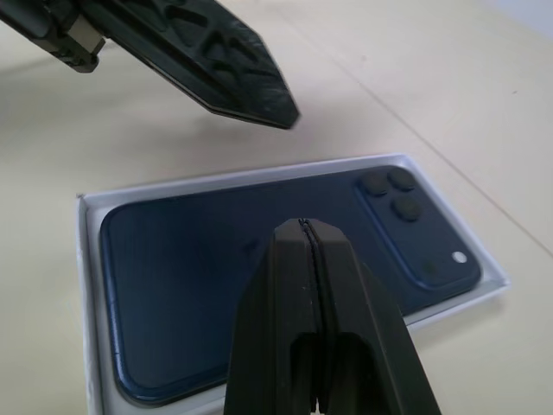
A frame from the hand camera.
Prompt: Using depth, how far is the point at <392, 334> from the point at <98, 367>? Roughly is fine. Reply in plain English.
Response: The distance from the point at <392, 334> to the point at <98, 367> is 4 inches.

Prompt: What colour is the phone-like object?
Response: It is dark blue.

Prompt: What's the distance from my viewpoint to the point at <131, 270>? Roughly is fine. Reply in plain English.
Response: The image puts the point at <131, 270> at a depth of 5 inches.

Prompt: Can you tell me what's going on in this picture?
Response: A flat object that looks like the back of a smartphone sits in a shallow, open box on a pale surface. Black gripper parts reach into view from the bottom, and another dark mechanical piece hangs at the upper left.

Prompt: If I drew a straight line from the point at <304, 264> to the shallow white rectangular cardboard tray at <87, 303>, how long would it be? Roughly is fine. Reply in plain English.
Response: The direct distance between the point at <304, 264> and the shallow white rectangular cardboard tray at <87, 303> works out to 4 inches.

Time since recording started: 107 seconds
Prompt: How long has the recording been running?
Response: It has been running for 107 seconds.

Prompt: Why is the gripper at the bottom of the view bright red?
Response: It isn't red; the gripper at the bottom is black.

